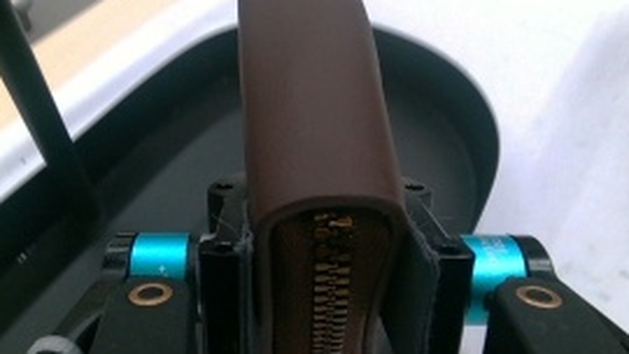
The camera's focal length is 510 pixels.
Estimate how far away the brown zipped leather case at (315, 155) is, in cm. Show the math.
True size ≈ 2.6 cm
Edge pixels: (245, 161), (393, 149)
Apparent size = sqrt((393 - 245)^2 + (161 - 149)^2) = 148 px
Distance = focal length * true size / apparent size = 510 * 2.6 / 148 = 9.0 cm
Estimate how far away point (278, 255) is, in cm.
8.9
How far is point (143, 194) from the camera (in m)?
0.226
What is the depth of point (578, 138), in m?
0.237
